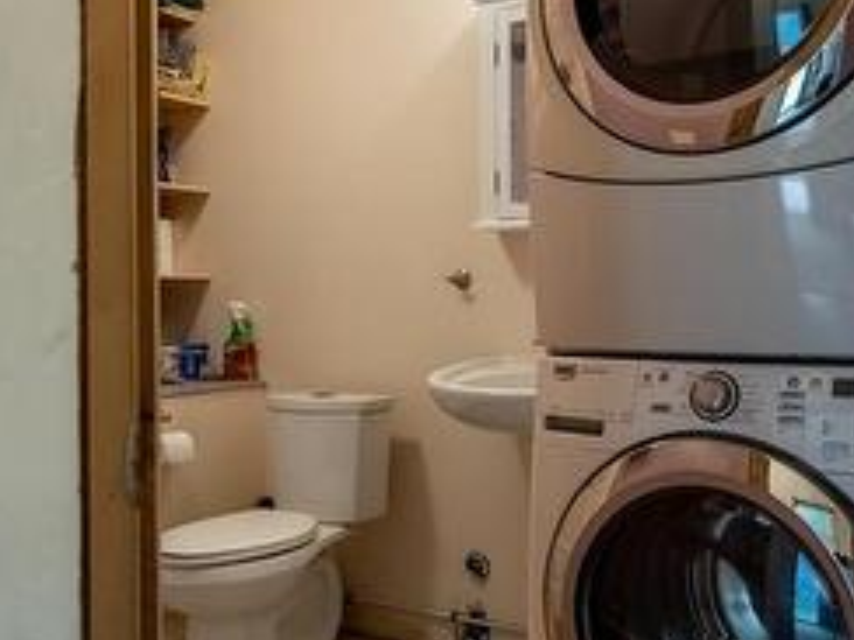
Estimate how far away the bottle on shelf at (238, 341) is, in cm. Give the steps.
Opposite edges: (240, 300), (240, 382)
Physical size ≈ 25.9 cm
Size in the image = 382 − 300 = 82 px
Focal length ≈ 950 px
Depth = focal length × physical size ÷ size in the image = 950 × 25.9 ÷ 82 = 300.1 cm
